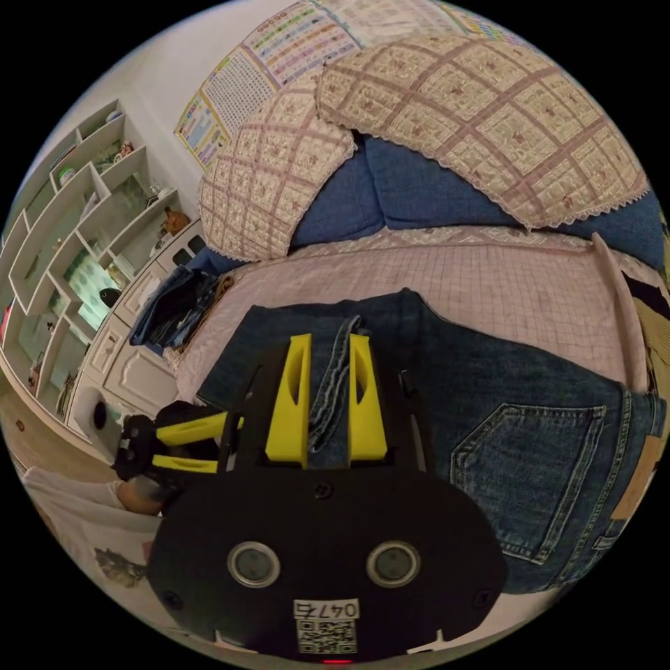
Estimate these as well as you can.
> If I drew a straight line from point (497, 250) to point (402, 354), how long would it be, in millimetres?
425 mm
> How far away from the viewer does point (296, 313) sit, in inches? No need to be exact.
23 in
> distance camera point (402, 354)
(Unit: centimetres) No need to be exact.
36 cm
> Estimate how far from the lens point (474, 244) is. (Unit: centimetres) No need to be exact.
45 cm
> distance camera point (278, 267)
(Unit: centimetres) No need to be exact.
89 cm
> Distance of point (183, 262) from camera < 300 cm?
yes
